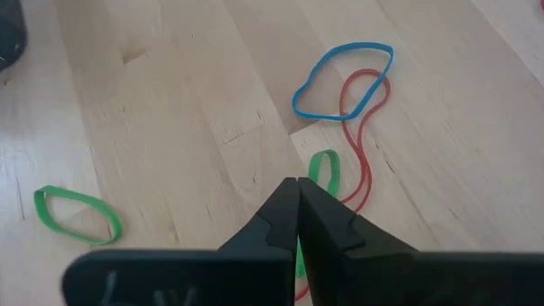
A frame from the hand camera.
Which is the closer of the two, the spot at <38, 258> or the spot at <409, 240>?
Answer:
the spot at <409, 240>
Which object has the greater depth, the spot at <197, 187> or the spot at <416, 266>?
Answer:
the spot at <197, 187>
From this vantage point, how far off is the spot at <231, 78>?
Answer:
8.1 inches
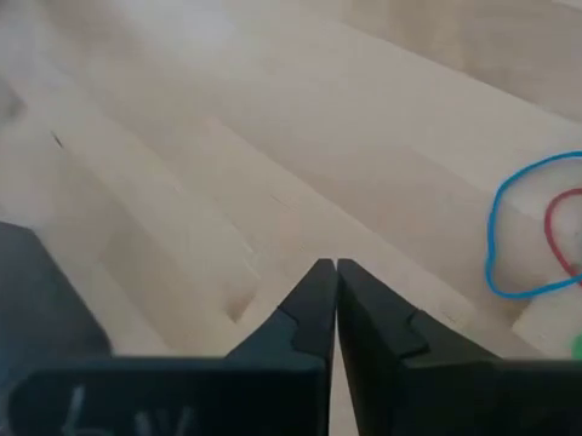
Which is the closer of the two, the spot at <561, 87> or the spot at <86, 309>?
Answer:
the spot at <561, 87>
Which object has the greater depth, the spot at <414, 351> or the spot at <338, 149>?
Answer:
the spot at <338, 149>
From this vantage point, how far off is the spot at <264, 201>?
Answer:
9.5 inches
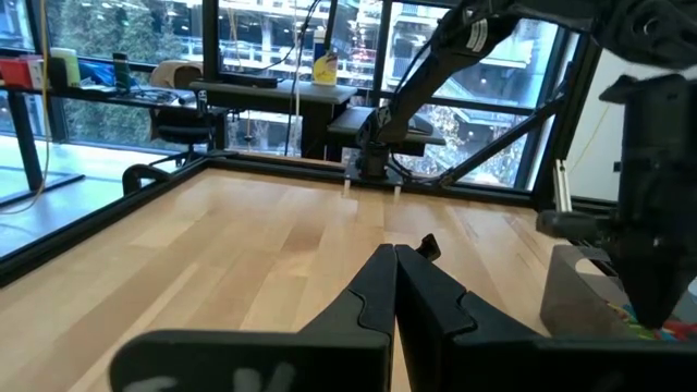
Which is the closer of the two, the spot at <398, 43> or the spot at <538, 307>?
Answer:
the spot at <538, 307>
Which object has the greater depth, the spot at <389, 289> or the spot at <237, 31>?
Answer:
the spot at <237, 31>
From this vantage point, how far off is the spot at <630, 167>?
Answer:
11.6 inches
